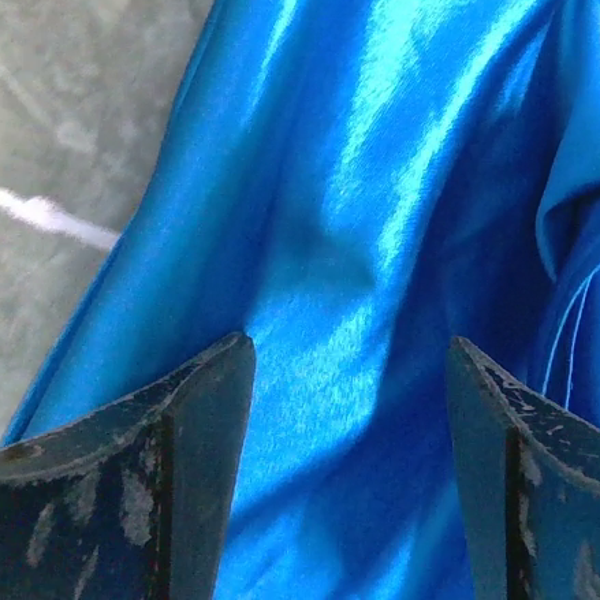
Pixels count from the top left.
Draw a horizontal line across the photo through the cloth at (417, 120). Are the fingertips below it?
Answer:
yes
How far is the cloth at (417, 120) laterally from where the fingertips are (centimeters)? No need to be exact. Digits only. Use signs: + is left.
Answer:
-2
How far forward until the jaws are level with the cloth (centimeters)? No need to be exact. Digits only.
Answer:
5
